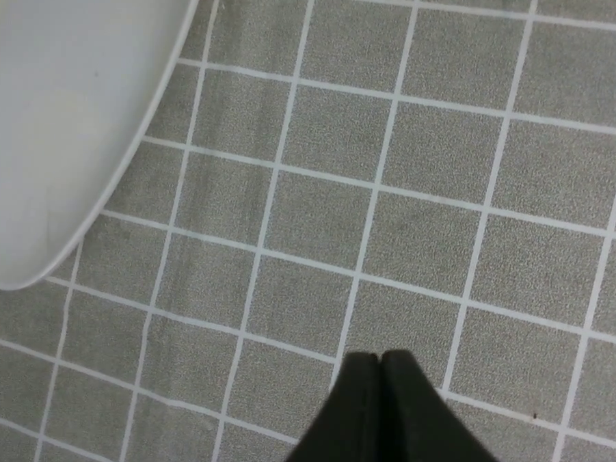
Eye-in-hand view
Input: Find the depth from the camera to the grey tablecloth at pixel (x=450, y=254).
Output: Maybe 10.3 in.
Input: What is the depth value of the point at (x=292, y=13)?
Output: I'd say 11.4 in.
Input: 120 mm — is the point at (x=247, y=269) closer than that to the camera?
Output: no
